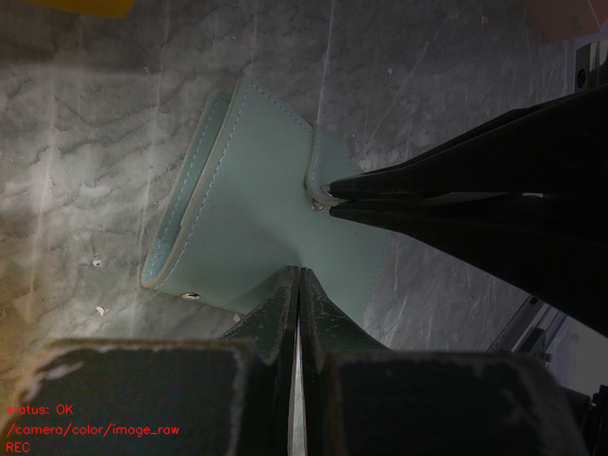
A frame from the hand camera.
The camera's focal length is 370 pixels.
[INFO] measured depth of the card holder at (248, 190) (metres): 0.131
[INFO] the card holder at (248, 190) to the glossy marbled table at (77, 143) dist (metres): 0.054
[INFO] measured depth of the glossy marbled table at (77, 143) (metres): 0.108
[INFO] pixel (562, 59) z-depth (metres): 0.411
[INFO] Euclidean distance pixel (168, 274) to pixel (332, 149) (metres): 0.085
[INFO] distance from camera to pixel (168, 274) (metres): 0.117
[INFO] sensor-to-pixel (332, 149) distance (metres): 0.159
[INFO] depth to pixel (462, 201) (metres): 0.111
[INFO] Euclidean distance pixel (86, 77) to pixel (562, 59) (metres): 0.488
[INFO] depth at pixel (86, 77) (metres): 0.108
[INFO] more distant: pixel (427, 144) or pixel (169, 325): pixel (427, 144)
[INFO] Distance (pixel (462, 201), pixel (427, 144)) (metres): 0.138
